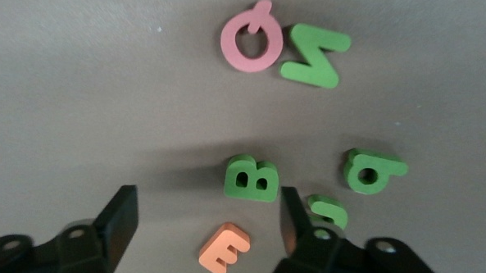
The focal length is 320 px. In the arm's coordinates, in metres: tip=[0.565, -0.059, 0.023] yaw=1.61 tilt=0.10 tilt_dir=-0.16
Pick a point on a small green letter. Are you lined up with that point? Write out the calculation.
Small green letter: pixel (252, 180)
Spot straight below the gripper: (212, 183)
Gap right in the picture ≈ 0.024 m
Gap up in the picture ≈ 0.005 m
Picture right, in the arm's axes = (cos(yaw), sin(yaw)) = (cos(1.61), sin(1.61)) = (-0.039, 0.999)
Picture up, in the arm's axes = (-sin(yaw), cos(yaw)) = (-0.999, -0.039)
Move = gap right · picture right + gap up · picture up = 0.024 · (-0.039, 0.999) + 0.005 · (-0.999, -0.039) = (-0.006, 0.024) m
Goal = tip + move = (0.565, -0.059) + (-0.006, 0.024) = (0.559, -0.035) m
Length of the move = √((-0.006)² + 0.024²) = 0.025 m
Lined up (within 0.02 m)? 0.025 ≥ 0.02, so no
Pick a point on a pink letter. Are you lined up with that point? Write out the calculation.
Pink letter: pixel (256, 19)
Spot straight below the gripper: (212, 183)
Gap right in the picture ≈ 0.027 m
Gap up in the picture ≈ 0.097 m
Picture right, in the arm's axes = (cos(yaw), sin(yaw)) = (cos(1.61), sin(1.61)) = (-0.039, 0.999)
Picture up, in the arm's axes = (-sin(yaw), cos(yaw)) = (-0.999, -0.039)
Move = gap right · picture right + gap up · picture up = 0.027 · (-0.039, 0.999) + 0.097 · (-0.999, -0.039) = (-0.098, 0.023) m
Goal = tip + move = (0.565, -0.059) + (-0.098, 0.023) = (0.467, -0.036) m
Length of the move = √((-0.098)² + 0.023²) = 0.101 m
Lined up (within 0.02 m)? 0.101 ≥ 0.02, so no
